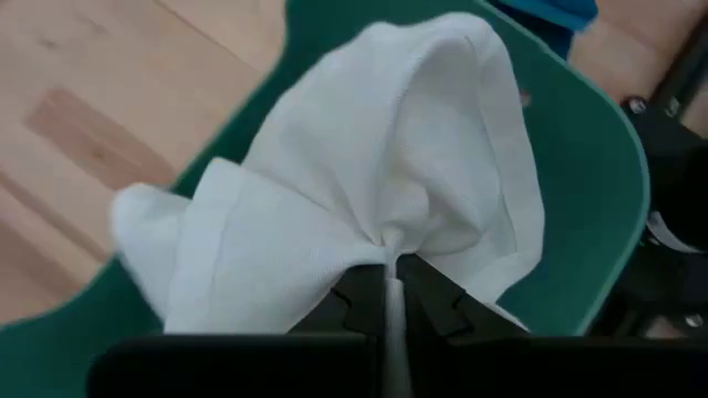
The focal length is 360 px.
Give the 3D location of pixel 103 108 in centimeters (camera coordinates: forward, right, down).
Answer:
(26.3, -18.4, -6.7)

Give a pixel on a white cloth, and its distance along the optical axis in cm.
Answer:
[364,166], 9.7 cm

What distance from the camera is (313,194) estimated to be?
10.3cm

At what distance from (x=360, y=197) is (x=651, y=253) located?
251 mm

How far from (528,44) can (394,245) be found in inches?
4.79

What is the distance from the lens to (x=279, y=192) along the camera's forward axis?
10.6 cm

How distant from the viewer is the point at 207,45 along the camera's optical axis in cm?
27.3

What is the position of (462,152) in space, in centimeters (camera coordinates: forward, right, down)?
(11.4, 3.4, -1.5)

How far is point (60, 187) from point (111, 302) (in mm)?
119

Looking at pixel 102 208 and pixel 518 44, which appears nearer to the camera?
pixel 518 44

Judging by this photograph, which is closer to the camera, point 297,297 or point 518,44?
point 297,297

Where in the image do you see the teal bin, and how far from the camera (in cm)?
(599, 188), 16.6 cm

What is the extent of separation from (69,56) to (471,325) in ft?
1.097

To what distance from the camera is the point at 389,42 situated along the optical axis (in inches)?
4.23

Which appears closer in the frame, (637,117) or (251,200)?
(251,200)

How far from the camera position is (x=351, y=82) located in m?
0.107

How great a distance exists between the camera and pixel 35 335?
0.524 ft

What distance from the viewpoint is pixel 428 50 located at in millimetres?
101

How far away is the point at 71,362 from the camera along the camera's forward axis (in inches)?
6.97
